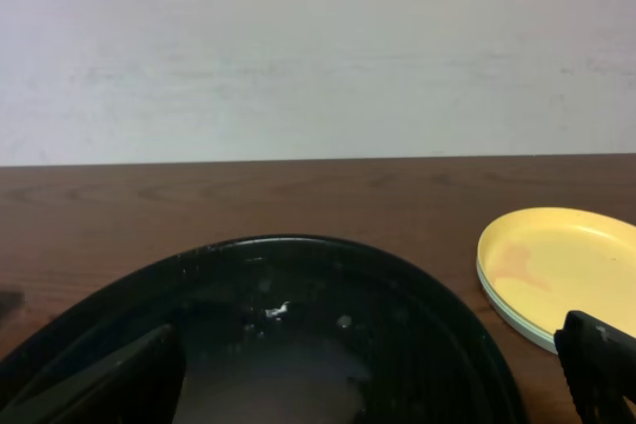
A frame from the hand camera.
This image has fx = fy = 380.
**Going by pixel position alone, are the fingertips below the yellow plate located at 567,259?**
Yes.

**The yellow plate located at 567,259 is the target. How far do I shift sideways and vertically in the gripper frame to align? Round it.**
Right by 0.20 metres, then down by 0.12 metres.

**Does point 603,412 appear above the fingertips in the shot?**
No.

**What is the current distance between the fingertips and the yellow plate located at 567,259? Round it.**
0.33 metres.

